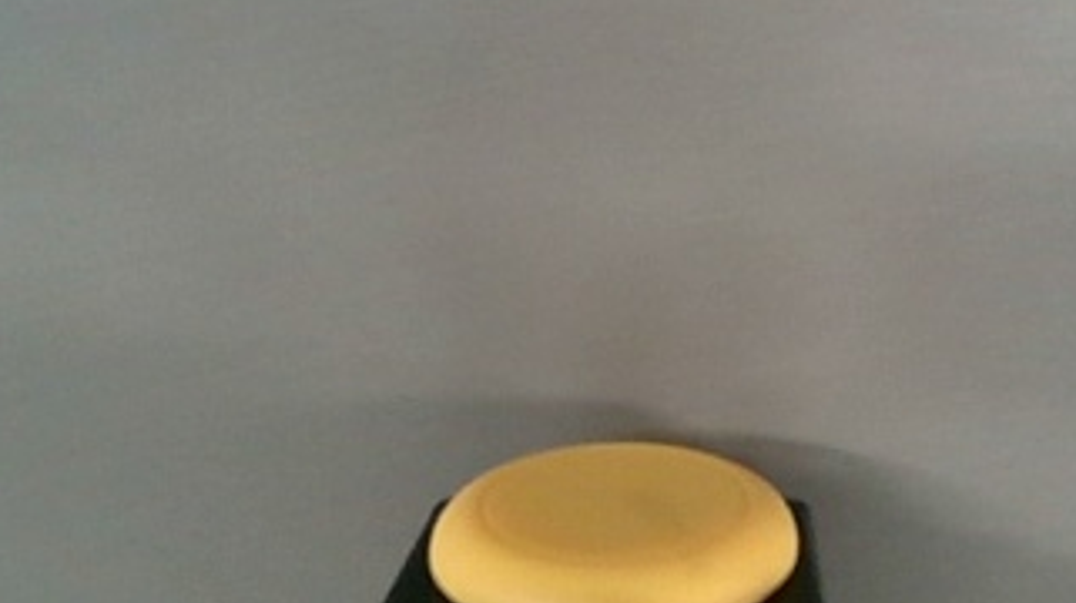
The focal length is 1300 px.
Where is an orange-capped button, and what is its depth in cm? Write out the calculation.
Position in the image: (601, 554)
Endpoints: (430, 557), (796, 557)
Apparent span = 796 - 430 = 366 px
True span ~ 3.8 cm
Distance = focal length * true span / apparent span = 1300 * 3.8 / 366 = 13.5 cm
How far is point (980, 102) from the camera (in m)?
0.16
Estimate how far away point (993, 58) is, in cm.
15.7
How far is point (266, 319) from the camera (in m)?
0.17
